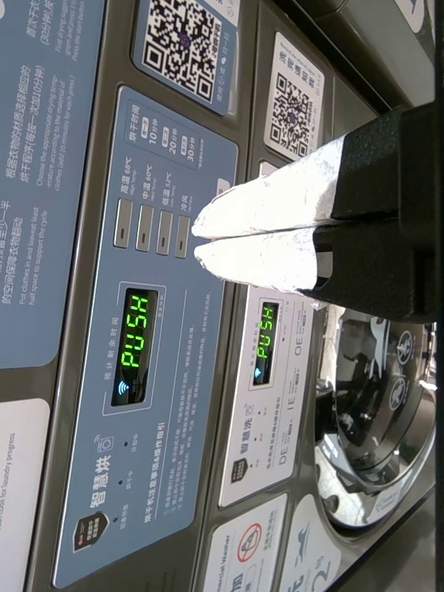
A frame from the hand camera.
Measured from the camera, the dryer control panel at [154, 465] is 26.3cm away.
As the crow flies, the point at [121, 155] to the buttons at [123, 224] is 3.8cm.
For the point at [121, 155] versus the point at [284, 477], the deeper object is the point at [284, 477].
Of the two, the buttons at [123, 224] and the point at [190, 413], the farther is the point at [190, 413].
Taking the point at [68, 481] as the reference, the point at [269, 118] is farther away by 11.2cm.
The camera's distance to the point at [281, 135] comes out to 34.4cm.
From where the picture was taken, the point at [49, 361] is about 20.3cm away.
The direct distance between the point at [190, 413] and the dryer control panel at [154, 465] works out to 4.0cm.
